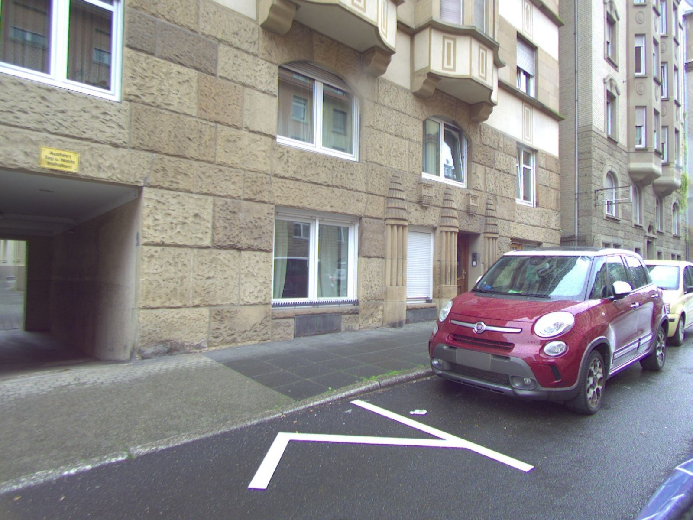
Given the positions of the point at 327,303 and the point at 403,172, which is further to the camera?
the point at 403,172

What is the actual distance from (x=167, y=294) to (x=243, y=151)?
2.43 metres

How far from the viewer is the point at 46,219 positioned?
31.3ft

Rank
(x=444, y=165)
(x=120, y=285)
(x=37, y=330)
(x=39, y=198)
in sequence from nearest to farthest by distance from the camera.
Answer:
(x=120, y=285) < (x=39, y=198) < (x=444, y=165) < (x=37, y=330)

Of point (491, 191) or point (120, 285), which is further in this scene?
point (491, 191)

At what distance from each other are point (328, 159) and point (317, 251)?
1634mm

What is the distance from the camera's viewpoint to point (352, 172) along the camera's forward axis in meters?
8.29

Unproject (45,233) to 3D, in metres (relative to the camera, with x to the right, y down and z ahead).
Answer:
(-8.98, -0.77, 12.78)

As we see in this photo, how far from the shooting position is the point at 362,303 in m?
8.49

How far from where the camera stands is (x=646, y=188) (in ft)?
68.4

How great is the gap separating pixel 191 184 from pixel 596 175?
1597 cm

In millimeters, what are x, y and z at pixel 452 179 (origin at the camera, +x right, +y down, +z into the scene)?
(2676, -1942, 10799)

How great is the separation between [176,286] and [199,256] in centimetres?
53

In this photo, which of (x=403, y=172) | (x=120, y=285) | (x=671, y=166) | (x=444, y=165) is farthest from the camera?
(x=671, y=166)

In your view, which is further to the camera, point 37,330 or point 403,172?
point 37,330

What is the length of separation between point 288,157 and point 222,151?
120 centimetres

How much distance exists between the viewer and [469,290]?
5366 millimetres

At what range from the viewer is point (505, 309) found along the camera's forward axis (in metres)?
4.45

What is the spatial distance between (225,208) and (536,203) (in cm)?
1061

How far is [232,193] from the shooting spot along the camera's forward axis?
667 centimetres

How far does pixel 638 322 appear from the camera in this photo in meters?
5.18

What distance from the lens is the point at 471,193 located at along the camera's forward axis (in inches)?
427

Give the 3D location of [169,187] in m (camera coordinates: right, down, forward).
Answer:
(-2.51, -0.99, 6.05)
